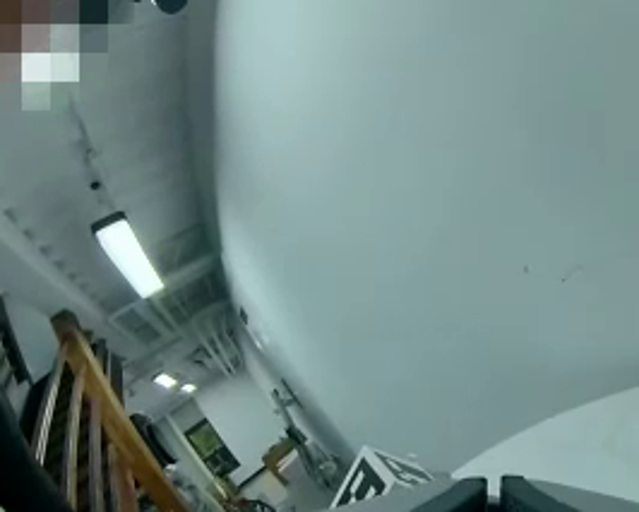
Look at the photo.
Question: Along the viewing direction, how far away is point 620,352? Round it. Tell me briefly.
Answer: From the lens, point 620,352 is about 37 centimetres away.

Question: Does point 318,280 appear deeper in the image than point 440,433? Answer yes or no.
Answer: Yes.

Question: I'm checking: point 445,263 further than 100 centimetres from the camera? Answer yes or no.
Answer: No.

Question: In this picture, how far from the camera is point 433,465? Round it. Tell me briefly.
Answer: The camera sees point 433,465 at a depth of 129 centimetres.

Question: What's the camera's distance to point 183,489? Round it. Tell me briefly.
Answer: The camera's distance to point 183,489 comes out to 268 centimetres.

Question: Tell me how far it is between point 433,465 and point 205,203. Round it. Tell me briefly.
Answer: The Euclidean distance from point 433,465 to point 205,203 measures 229 centimetres.

